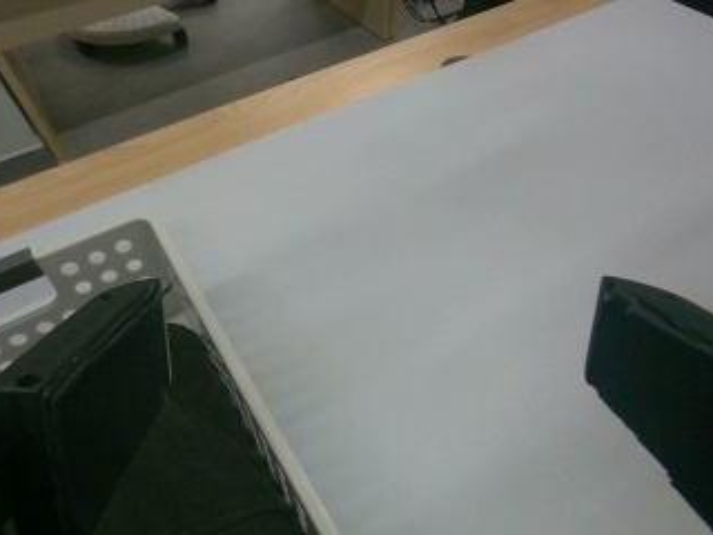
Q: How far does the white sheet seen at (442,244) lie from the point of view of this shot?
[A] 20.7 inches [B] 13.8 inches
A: [B]
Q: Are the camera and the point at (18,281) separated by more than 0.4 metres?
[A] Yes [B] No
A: [B]
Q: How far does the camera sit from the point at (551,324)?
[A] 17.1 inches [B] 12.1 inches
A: [B]
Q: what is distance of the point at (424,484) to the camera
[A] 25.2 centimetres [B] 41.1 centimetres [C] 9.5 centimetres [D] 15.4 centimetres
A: [A]
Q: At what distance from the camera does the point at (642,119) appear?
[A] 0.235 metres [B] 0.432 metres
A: [B]
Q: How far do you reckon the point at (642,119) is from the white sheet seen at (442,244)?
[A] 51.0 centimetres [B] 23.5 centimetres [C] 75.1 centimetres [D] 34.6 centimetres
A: [B]
